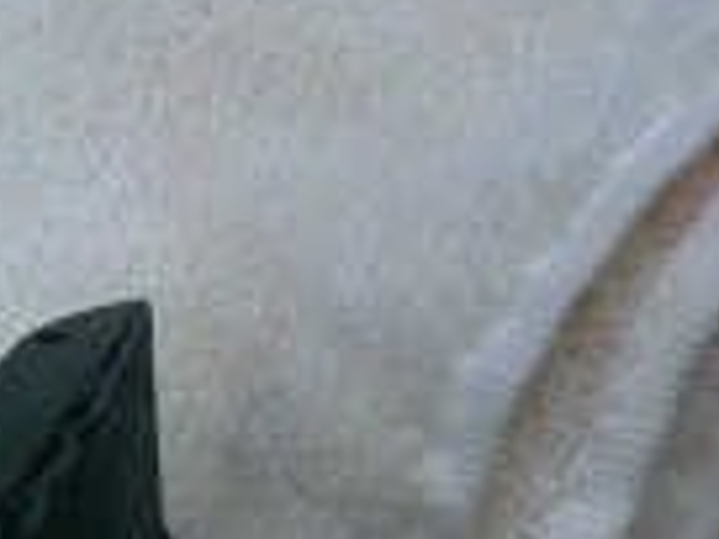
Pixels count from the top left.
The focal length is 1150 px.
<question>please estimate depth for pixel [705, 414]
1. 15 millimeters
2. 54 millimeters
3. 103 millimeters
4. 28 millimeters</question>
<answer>3. 103 millimeters</answer>
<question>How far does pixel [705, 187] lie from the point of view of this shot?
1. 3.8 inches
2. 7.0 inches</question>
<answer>1. 3.8 inches</answer>
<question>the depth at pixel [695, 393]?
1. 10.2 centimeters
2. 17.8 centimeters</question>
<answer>1. 10.2 centimeters</answer>
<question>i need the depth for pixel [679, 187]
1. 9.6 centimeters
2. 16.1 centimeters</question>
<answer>1. 9.6 centimeters</answer>
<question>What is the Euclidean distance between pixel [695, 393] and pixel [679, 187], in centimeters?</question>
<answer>1.9 centimeters</answer>
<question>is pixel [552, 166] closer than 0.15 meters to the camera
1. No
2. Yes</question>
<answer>2. Yes</answer>
